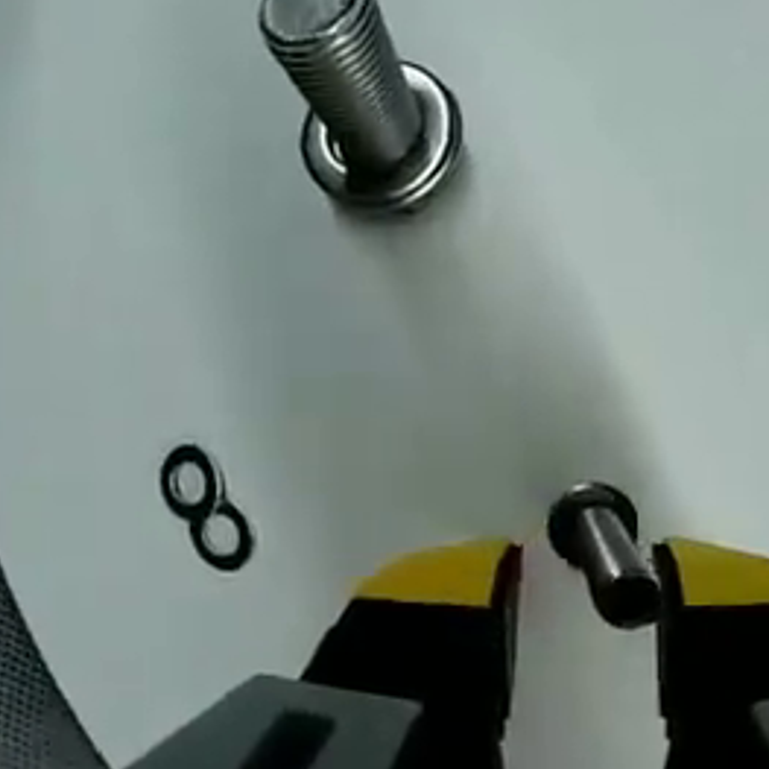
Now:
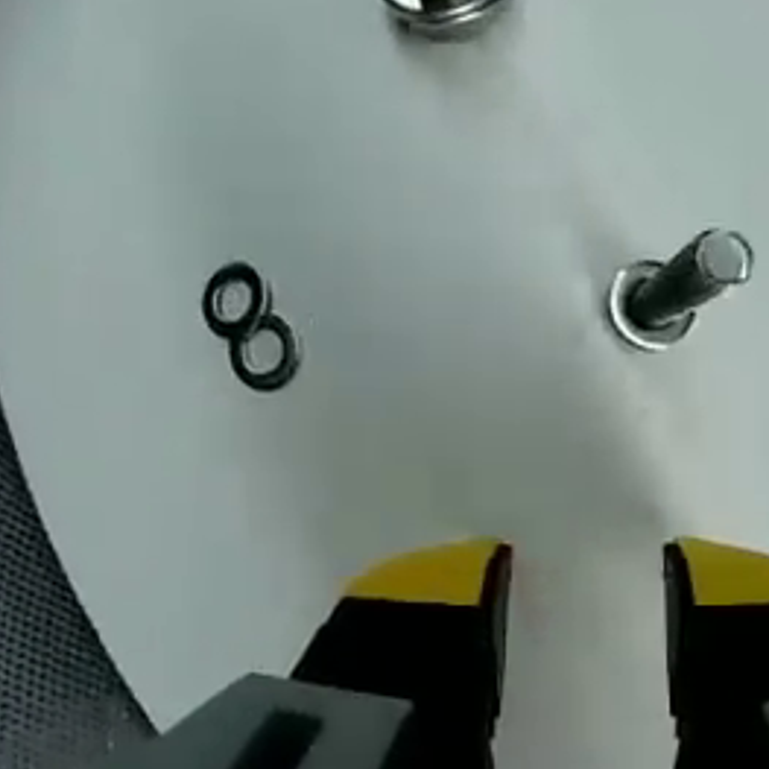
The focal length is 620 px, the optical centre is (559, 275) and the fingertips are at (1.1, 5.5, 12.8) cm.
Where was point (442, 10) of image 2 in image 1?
[378, 192]
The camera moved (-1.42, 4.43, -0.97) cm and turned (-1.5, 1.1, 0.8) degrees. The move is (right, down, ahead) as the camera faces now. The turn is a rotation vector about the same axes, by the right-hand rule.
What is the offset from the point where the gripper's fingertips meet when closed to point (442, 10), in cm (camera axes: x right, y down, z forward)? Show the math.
Same point in image 1: (378, 192)
Lens distortion: too large to triangulate
Estimated depth ~ 14.0 cm
Right of the camera ~ -2.9 cm
Down from the camera ~ -6.5 cm
From the fingertips = (right, down, depth) - fingertips = (-2.9, -6.5, 14.0) - (1.1, 5.5, 12.8) = (-4.0, -12.0, 1.2) cm
Between the fingers? no
